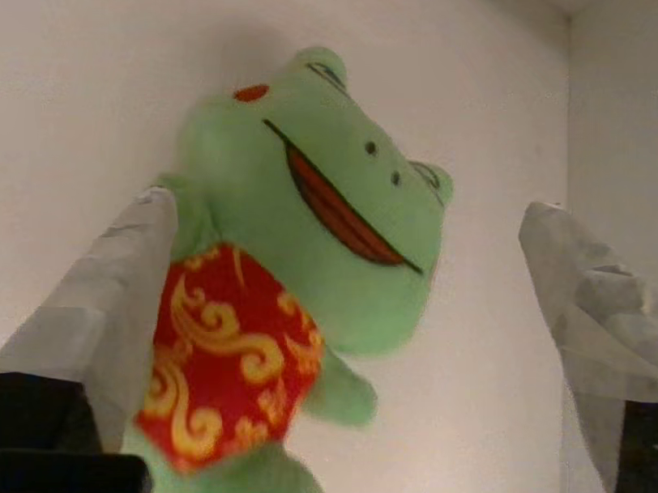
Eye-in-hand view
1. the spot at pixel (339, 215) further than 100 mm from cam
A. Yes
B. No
A
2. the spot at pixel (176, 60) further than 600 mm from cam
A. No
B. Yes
A
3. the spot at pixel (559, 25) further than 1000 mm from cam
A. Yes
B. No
B
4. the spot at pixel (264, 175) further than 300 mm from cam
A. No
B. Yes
A
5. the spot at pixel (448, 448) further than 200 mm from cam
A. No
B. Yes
B
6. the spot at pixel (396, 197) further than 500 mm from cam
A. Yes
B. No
B
